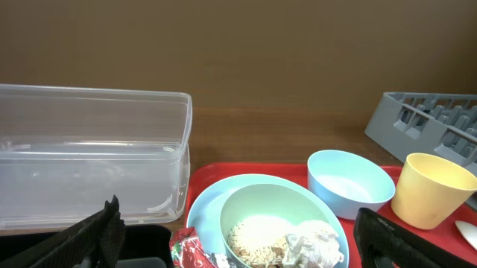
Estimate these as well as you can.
Sweeping right in the camera image, does the gripper travel toward or away from the crumpled white tissue seen at column 313, row 244?
toward

Which side edge of the image is the crumpled white tissue seen at column 313, row 244 close to, left or right?
right

